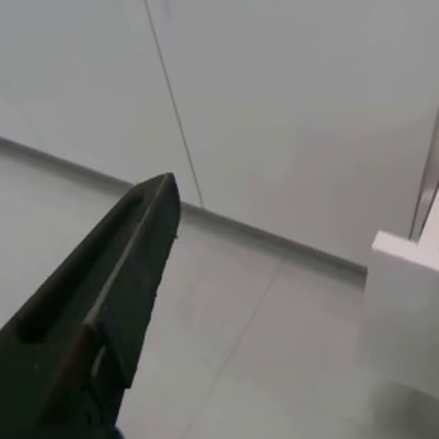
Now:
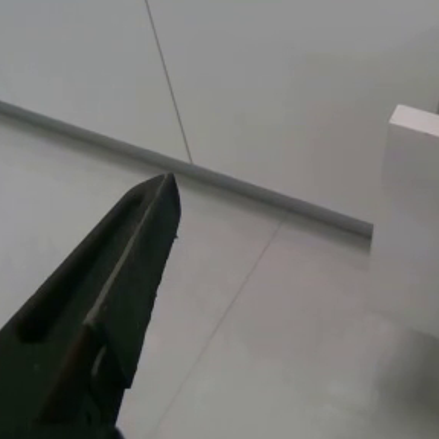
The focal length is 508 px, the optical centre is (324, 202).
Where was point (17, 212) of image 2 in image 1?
[43, 249]
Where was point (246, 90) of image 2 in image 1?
[253, 154]
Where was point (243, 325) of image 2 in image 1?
[250, 356]
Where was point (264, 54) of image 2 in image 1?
[270, 127]
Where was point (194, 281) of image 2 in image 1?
[205, 315]
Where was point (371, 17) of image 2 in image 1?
[363, 107]
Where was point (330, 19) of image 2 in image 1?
[328, 105]
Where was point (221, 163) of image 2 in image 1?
[230, 210]
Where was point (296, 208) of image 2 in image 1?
[297, 246]
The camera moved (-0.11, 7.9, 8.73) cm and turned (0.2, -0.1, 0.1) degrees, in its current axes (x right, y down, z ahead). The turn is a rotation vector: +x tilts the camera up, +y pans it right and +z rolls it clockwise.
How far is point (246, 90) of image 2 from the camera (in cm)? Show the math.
In image 1: (253, 154)
Lens distortion: small
With the camera's turn undone = (253, 154) rotated by (-0.2, 0.1, -0.1) degrees = (254, 156)
Parallax in y = 156 - 90 = 66 px
Pixels from centre = 156 - 202 = -46 px
Depth = (focal length × move down - pixels from centre × move ahead) / parallax = (508 × 7.9 - (-46) × 8.73) / 66 = (4013.2 - (-401.58)) / 66 = 4414.78 / 66 = 66.9 cm
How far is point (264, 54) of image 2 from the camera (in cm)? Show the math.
In image 1: (270, 127)
Lens distortion: small
With the camera's turn undone = (270, 127) rotated by (-0.2, 0.1, -0.1) degrees = (271, 129)
Parallax in y = 129 - 54 = 75 px
Pixels from centre = 129 - 202 = -73 px
Depth = (focal length × move down - pixels from centre × move ahead) / parallax = (508 × 7.9 - (-73) × 8.73) / 75 = (4013.2 - (-637.29)) / 75 = 4650.49 / 75 = 62.0 cm
